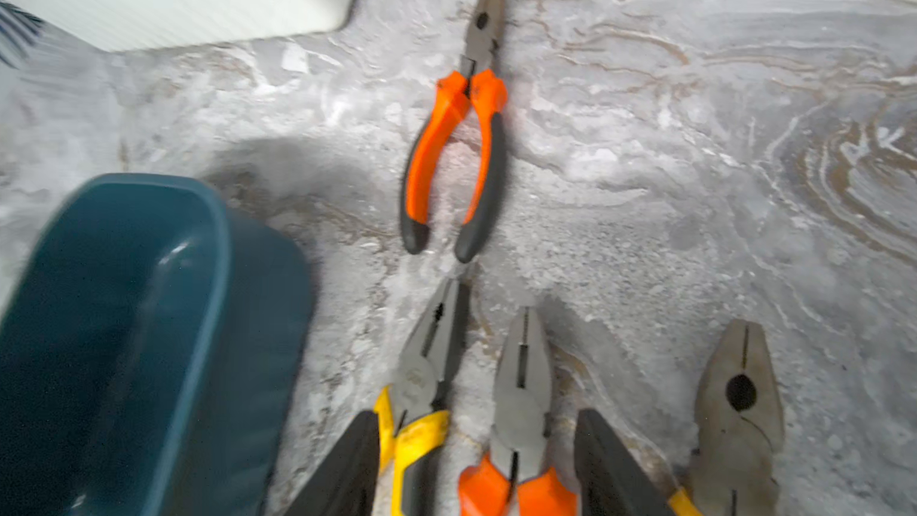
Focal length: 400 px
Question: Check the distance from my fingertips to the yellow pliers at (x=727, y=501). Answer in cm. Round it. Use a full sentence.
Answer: The distance separating the yellow pliers at (x=727, y=501) from the fingertips is 9 centimeters.

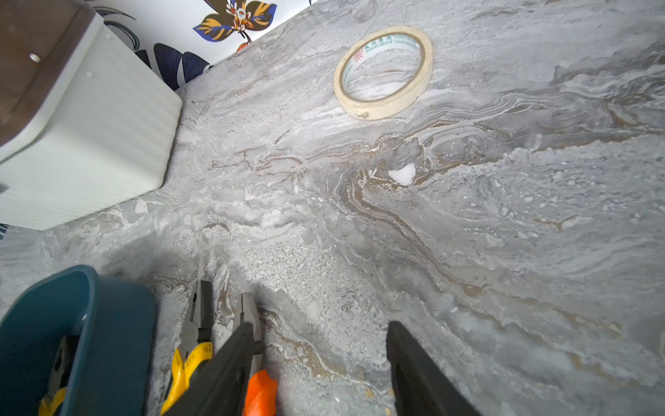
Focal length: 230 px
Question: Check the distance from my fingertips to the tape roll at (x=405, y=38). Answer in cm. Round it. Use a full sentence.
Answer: The distance separating the tape roll at (x=405, y=38) from the fingertips is 27 centimeters.

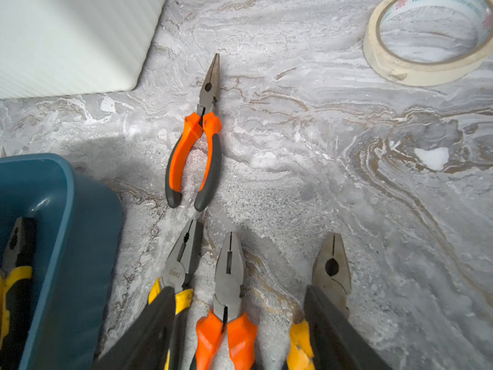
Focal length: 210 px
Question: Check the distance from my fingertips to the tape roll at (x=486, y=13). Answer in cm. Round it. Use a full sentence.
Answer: The distance separating the tape roll at (x=486, y=13) from the fingertips is 29 centimeters.

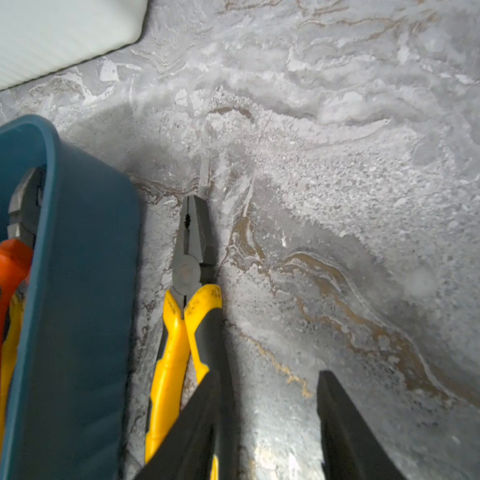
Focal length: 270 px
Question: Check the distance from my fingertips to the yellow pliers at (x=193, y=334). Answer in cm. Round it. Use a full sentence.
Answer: The distance separating the yellow pliers at (x=193, y=334) from the fingertips is 6 centimeters.

